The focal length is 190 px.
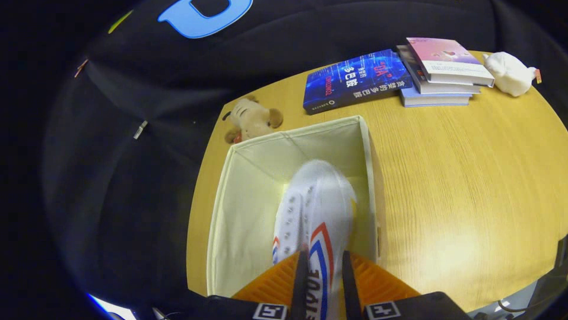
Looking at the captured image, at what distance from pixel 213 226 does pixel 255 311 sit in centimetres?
20.3

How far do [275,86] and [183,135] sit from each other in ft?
1.897

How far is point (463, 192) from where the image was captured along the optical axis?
0.697 feet

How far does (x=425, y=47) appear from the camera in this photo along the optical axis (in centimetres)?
31.9

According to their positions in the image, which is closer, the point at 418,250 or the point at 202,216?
the point at 418,250

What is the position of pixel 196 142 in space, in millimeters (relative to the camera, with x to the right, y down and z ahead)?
(-490, -120, 999)

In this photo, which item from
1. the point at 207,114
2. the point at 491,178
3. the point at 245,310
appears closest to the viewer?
the point at 245,310

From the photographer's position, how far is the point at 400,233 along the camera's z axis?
24.2cm

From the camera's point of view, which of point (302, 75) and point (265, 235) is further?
point (302, 75)

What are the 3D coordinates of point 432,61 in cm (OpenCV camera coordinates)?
(30.1, -26.7, 28.1)

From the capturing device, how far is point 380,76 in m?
0.364

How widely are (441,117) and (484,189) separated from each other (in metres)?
0.202

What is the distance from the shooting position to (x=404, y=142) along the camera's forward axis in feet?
1.067

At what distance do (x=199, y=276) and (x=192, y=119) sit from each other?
0.825m

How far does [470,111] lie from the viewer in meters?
0.270

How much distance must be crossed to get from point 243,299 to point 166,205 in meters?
0.916

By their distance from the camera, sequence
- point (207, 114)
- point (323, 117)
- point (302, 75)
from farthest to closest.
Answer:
point (207, 114)
point (302, 75)
point (323, 117)

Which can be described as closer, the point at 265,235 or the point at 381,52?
the point at 265,235

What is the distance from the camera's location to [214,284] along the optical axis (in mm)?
197

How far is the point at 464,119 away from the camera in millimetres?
272

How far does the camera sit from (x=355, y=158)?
0.259 meters

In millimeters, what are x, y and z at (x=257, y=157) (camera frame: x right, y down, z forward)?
(-42, -6, 308)

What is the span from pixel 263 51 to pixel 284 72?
0.134m
